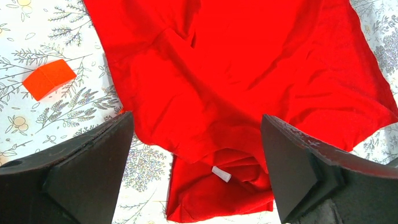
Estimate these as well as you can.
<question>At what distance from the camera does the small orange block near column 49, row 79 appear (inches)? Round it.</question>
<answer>10</answer>
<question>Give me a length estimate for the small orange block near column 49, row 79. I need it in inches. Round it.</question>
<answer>2</answer>
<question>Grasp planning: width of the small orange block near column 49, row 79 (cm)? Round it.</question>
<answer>3</answer>
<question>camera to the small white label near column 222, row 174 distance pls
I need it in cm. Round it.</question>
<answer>32</answer>
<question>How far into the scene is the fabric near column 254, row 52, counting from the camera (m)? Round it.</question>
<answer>0.38</answer>
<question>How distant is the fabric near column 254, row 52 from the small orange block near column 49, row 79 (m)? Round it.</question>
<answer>0.27</answer>
